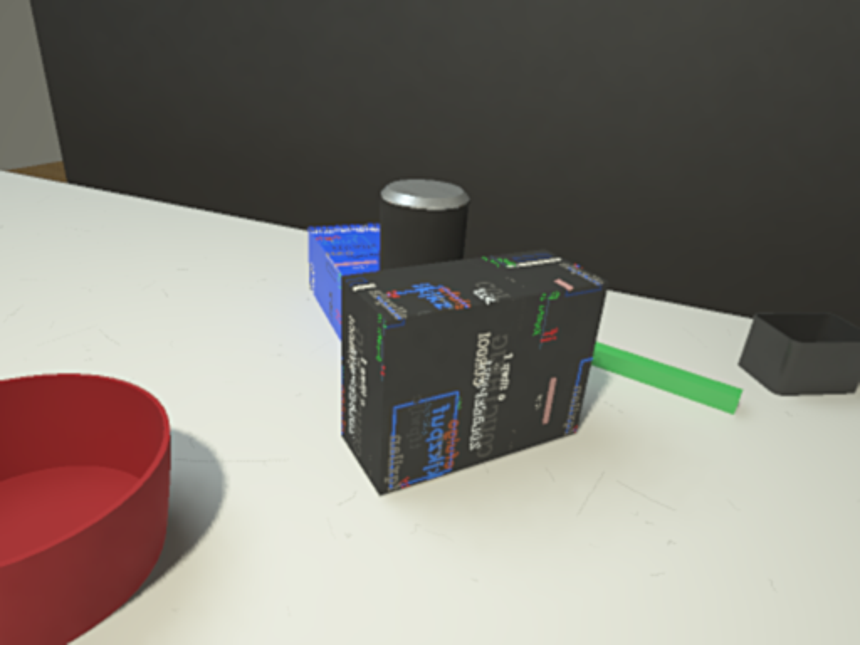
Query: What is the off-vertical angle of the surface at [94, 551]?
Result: Approximately 7°.
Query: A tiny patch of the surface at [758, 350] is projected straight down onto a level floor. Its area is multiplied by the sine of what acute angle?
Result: Approximately 0°.
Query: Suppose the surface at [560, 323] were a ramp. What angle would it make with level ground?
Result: Approximately 90°.
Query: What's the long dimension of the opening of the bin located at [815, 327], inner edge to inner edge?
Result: Approximately 7 cm.
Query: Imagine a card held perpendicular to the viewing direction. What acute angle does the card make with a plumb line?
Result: Approximately 26°.
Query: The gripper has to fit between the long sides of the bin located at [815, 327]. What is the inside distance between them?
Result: Approximately 5 cm.
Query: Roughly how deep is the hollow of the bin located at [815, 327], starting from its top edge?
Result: Approximately 4 cm.
